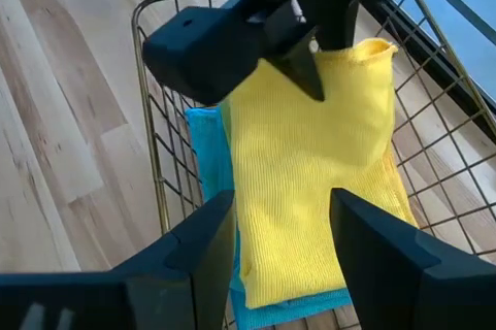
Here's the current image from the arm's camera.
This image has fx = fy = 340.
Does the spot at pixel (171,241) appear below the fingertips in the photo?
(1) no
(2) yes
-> 2
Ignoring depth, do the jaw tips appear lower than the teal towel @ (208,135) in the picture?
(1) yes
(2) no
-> 1
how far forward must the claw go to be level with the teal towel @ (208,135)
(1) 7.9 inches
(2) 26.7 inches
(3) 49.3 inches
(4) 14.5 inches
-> 1
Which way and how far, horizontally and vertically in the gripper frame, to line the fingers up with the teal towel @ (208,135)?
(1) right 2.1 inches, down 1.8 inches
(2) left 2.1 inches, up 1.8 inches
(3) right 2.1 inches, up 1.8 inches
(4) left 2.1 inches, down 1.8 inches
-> 4
